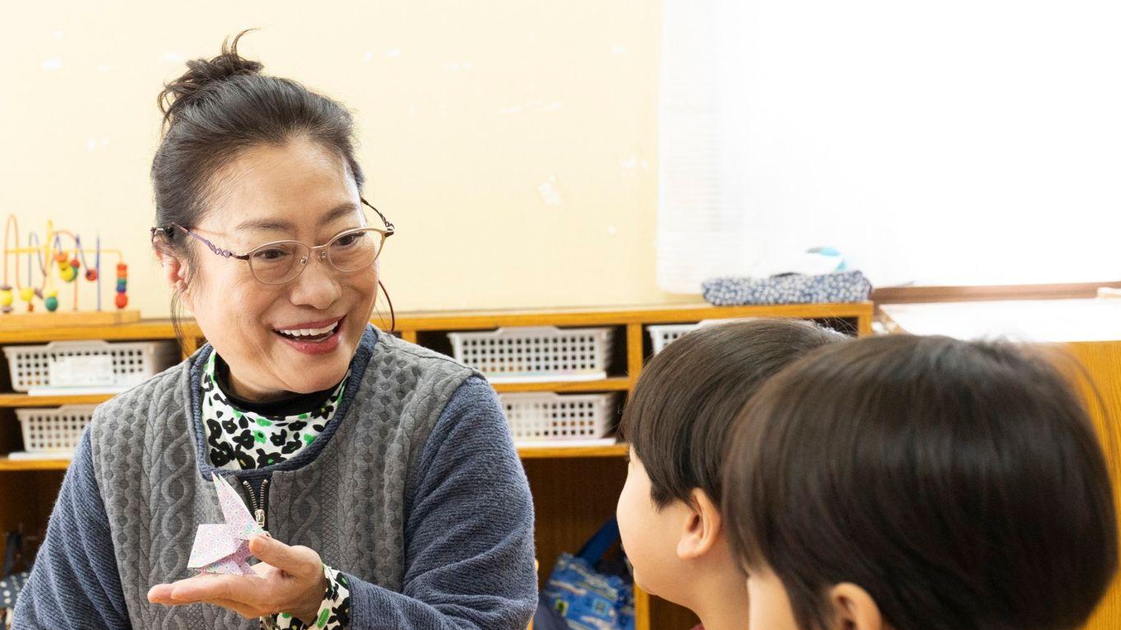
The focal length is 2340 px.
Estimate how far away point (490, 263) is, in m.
2.84
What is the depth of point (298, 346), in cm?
172.0
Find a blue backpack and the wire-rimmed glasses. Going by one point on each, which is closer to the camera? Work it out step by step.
Blue backpack: at (596, 616), depth ≈ 269.9 cm
Wire-rimmed glasses: at (301, 253), depth ≈ 171.6 cm
Comparison: 171.6 < 269.9
Closer to the camera: wire-rimmed glasses
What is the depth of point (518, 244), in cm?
282.8
